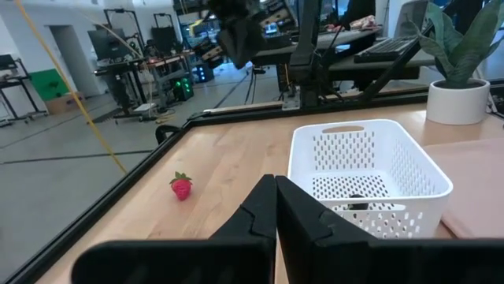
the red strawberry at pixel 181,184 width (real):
3.4 cm.
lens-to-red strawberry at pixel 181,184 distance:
41.6 cm.
